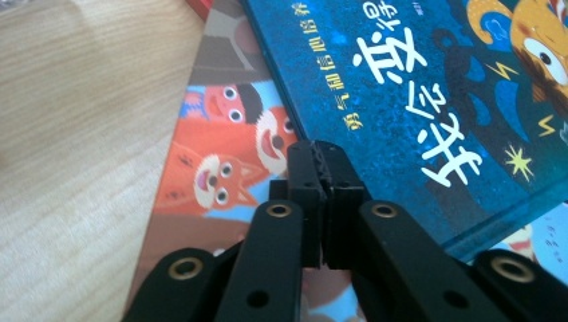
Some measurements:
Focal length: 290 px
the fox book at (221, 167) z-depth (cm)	10.5
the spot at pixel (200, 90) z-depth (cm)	11.1
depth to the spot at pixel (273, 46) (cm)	10.9
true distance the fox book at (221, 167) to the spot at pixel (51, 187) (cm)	6.3
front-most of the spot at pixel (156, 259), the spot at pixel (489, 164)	spot at pixel (156, 259)
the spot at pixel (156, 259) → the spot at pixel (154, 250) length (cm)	0.3
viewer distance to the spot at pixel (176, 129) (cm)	10.4
